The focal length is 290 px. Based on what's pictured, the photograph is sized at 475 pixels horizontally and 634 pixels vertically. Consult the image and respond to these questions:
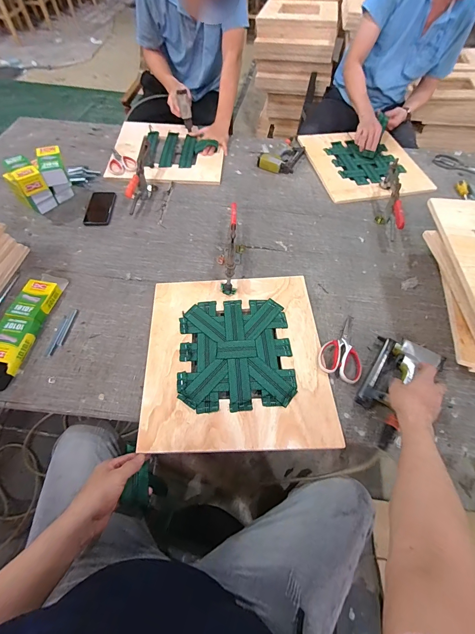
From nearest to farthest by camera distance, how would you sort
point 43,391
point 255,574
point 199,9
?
point 255,574 < point 43,391 < point 199,9

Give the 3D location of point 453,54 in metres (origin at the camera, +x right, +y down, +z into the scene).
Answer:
(0.895, -1.086, 1.206)

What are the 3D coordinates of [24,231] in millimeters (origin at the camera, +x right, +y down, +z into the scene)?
(-651, -263, 892)

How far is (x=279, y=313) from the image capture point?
0.736 meters

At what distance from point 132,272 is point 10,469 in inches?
31.88

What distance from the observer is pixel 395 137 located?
1.269 m

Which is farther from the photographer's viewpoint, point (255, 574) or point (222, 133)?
point (222, 133)

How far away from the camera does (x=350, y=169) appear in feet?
3.626

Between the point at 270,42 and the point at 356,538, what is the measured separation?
2244 mm

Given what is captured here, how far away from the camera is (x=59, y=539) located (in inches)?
15.67

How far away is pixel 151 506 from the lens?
91.8 centimetres

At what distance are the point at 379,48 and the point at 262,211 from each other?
35.24 inches

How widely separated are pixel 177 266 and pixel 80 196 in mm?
482

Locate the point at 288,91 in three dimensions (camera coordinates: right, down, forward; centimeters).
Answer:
(31.5, -139.1, 180.0)

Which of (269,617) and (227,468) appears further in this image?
(227,468)

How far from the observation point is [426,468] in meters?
0.421

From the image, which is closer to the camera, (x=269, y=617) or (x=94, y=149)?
(x=269, y=617)

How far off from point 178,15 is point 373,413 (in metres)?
1.520

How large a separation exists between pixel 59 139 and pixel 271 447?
1.417 m

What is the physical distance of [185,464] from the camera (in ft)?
3.297

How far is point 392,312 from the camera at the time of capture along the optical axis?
762 millimetres

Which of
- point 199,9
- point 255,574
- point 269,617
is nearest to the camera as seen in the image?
point 269,617

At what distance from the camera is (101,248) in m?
0.871
